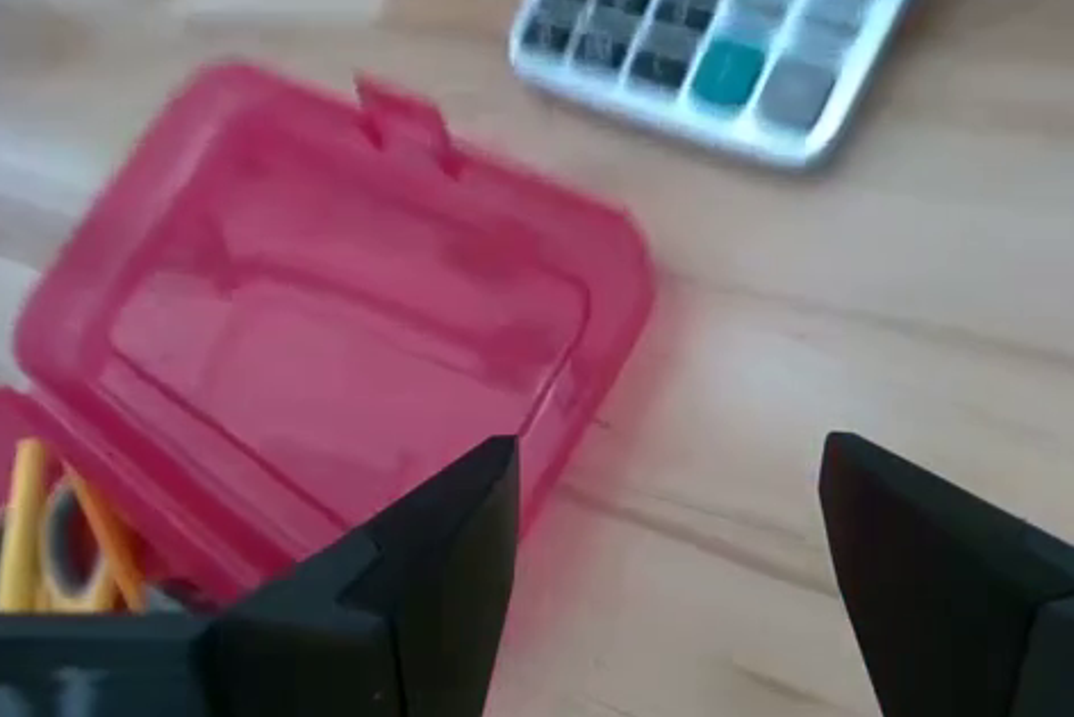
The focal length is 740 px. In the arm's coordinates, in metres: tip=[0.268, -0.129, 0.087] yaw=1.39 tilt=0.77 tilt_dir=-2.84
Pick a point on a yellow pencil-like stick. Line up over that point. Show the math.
Yellow pencil-like stick: at (12, 547)
Where the gripper would land: (794, 517)
Error right in the picture ≈ -0.268 m
Error up in the picture ≈ -0.009 m
Picture right, in the arm's axes = (cos(yaw), sin(yaw)) = (cos(1.39), sin(1.39)) = (0.180, 0.984)
Picture up, in the arm's axes = (-sin(yaw), cos(yaw)) = (-0.984, 0.180)
Move = error right · picture right + error up · picture up = -0.268 · (0.180, 0.984) + (-0.009) · (-0.984, 0.180) = (-0.039, -0.265) m
Target = tip + move = (0.268, -0.129) + (-0.039, -0.265) = (0.229, -0.394) m
Length of the move = √((-0.039)² + (-0.265)²) = 0.268 m
Already lined up (within 0.02 m)? 0.268 ≥ 0.02, so no
